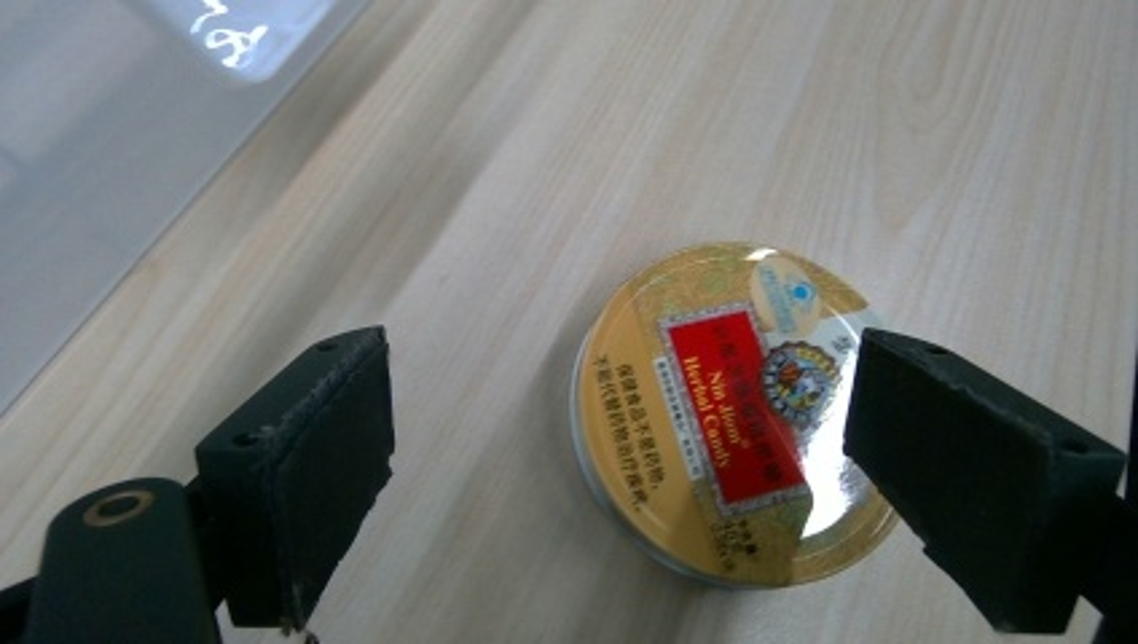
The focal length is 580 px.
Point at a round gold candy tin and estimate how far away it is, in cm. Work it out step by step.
Location: (717, 360)
Edges: (715, 244), (743, 584)
Size in the image = sqrt((743 - 715)**2 + (584 - 244)**2) = 341 px
True size ~ 6.9 cm
Depth = focal length * true size / size in the image = 580 * 6.9 / 341 = 11.7 cm
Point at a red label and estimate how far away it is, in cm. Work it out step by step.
Location: (747, 436)
Edges: (710, 321), (765, 492)
Size in the image = sqrt((765 - 710)**2 + (492 - 321)**2) = 180 px
True size ~ 3.6 cm
Depth = focal length * true size / size in the image = 580 * 3.6 / 180 = 11.6 cm
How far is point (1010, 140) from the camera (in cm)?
17.8
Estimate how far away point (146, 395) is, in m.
0.133
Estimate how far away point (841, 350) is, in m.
0.123
